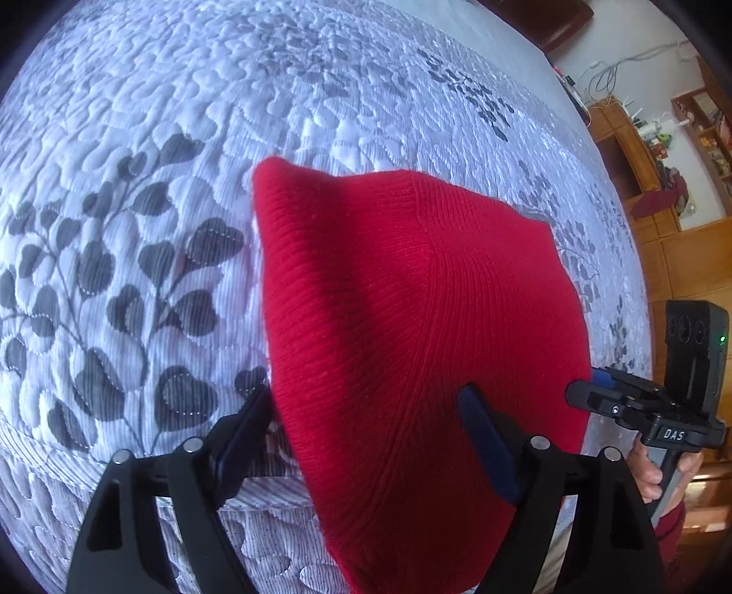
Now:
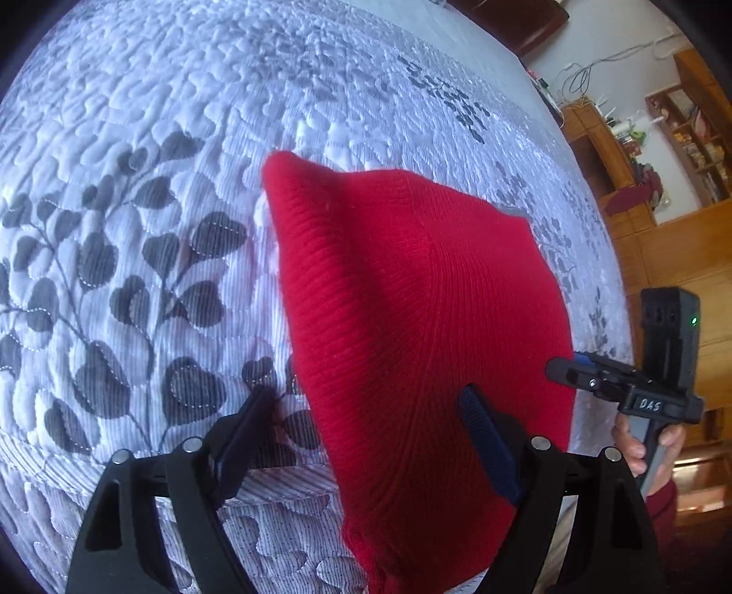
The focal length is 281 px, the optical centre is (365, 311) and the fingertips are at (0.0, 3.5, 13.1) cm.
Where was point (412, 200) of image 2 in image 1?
[417, 205]
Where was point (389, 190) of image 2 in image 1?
[392, 195]
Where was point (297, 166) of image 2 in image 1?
[286, 173]
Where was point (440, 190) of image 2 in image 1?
[454, 192]
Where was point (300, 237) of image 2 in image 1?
[280, 252]
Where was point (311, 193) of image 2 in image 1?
[299, 202]
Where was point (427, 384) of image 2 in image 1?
[413, 408]
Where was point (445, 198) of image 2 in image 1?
[458, 202]
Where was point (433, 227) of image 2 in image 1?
[437, 233]
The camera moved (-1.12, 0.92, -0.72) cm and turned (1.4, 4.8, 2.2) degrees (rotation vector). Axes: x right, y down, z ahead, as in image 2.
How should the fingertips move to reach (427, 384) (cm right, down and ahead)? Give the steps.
Same point in image 1: (413, 408)
Lens distortion: too large to triangulate
Depth ≈ 12.5 cm
Right of the camera ≈ 2.9 cm
Down from the camera ≈ 3.4 cm
Offset = (right, down, depth) - fingertips = (2.9, 3.4, 12.5) - (0.0, 3.5, 13.1) = (2.9, -0.1, -0.6) cm
Between the fingers? maybe
